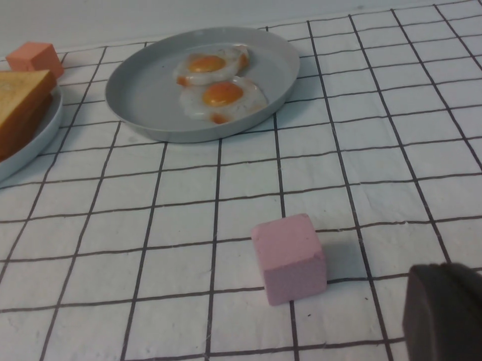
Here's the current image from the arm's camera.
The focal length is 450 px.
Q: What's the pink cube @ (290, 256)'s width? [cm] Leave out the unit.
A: 3.5
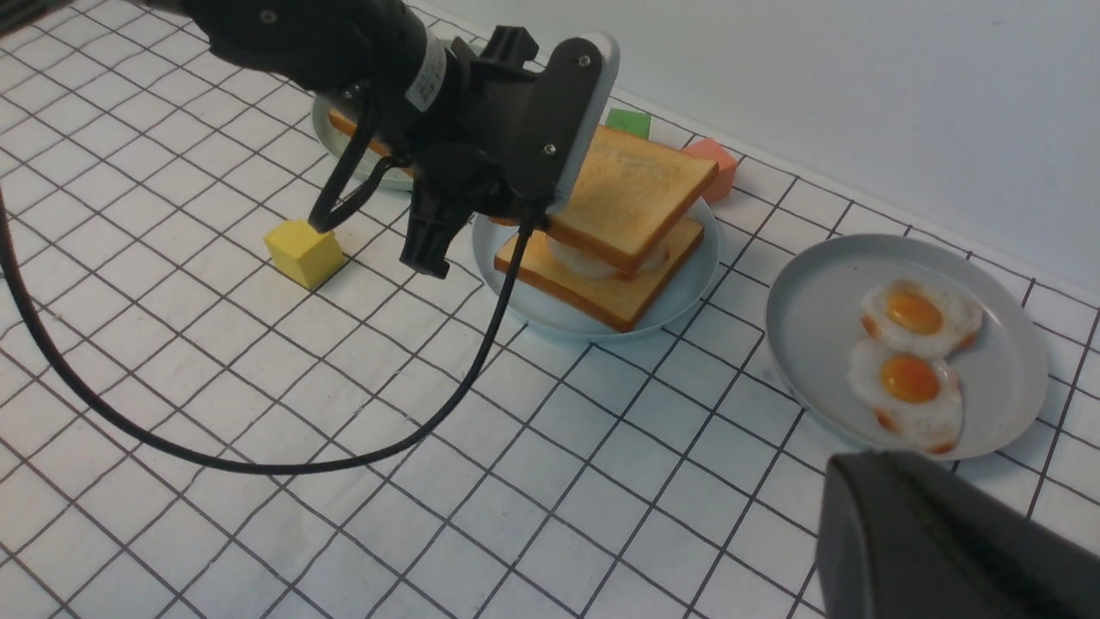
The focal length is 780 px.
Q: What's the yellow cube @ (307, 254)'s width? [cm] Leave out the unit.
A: 5.0
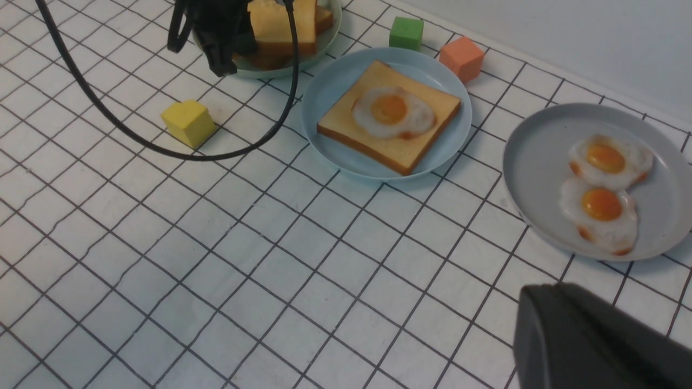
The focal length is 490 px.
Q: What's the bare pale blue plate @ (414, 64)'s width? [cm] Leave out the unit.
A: 19.0
